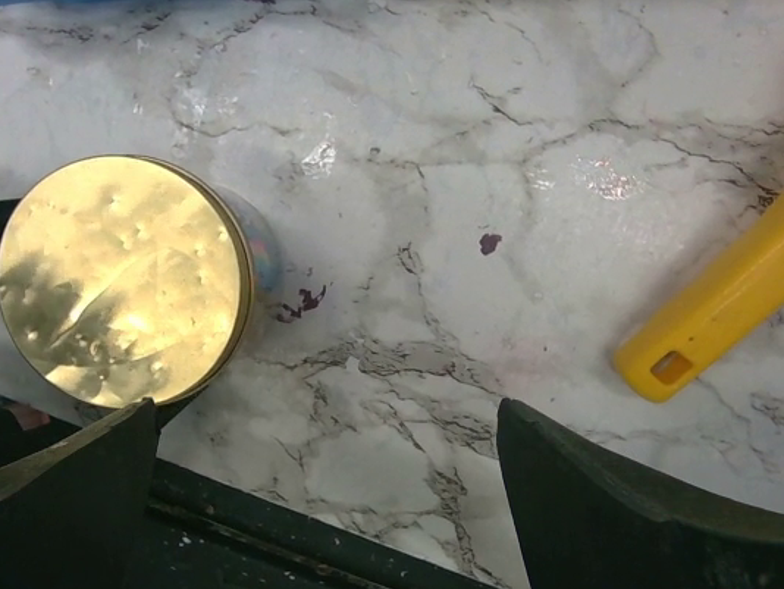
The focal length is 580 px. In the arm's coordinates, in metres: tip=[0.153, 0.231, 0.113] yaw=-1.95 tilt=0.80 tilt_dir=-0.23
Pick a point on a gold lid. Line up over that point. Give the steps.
Gold lid: pixel (126, 279)
Going straight down, the gripper lands at: (373, 369)
Gap right in the picture ≈ -0.070 m
Gap up in the picture ≈ 0.039 m
Picture right, in the arm's axes = (cos(yaw), sin(yaw)) = (cos(-1.95), sin(-1.95)) = (-0.370, -0.929)
Picture up, in the arm's axes = (-sin(yaw), cos(yaw)) = (0.929, -0.370)
Move = gap right × picture right + gap up × picture up = -0.070 × (-0.370, -0.929) + 0.039 × (0.929, -0.370) = (0.062, 0.051) m
New position = tip + move = (0.153, 0.231) + (0.062, 0.051) = (0.215, 0.282) m
Distance to move = √(0.062² + 0.051²) = 0.080 m
Lined up before the move (within 0.02 m)? 0.080 ≥ 0.02, so no
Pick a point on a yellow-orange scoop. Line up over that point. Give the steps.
Yellow-orange scoop: pixel (765, 265)
Going straight down, the gripper lands at: (373, 369)
Gap right in the picture ≈ 0.136 m
Gap up in the picture ≈ 0.039 m
Picture right, in the arm's axes = (cos(yaw), sin(yaw)) = (cos(-1.95), sin(-1.95)) = (-0.370, -0.929)
Picture up, in the arm's axes = (-sin(yaw), cos(yaw)) = (0.929, -0.370)
Move = gap right × picture right + gap up × picture up = 0.136 × (-0.370, -0.929) + 0.039 × (0.929, -0.370) = (-0.014, -0.141) m
New position = tip + move = (0.153, 0.231) + (-0.014, -0.141) = (0.139, 0.090) m
Distance to move = √((-0.014)² + (-0.141)²) = 0.142 m
Lined up before the move (within 0.02 m)? 0.142 ≥ 0.02, so no
